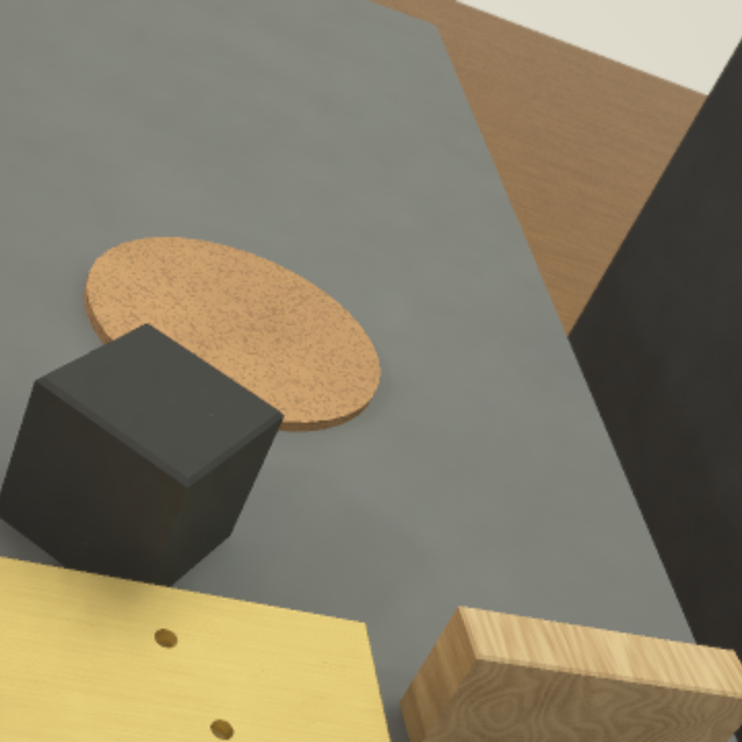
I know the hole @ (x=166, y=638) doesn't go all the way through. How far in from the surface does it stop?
Approx. 0.4 centimetres.
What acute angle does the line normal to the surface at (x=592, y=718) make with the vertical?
Approx. 90 deg.
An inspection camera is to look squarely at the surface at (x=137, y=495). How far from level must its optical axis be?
Approx. 0 deg.
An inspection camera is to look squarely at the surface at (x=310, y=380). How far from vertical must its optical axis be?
Approx. 0 deg.
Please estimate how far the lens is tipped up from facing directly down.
Approx. 61 deg.
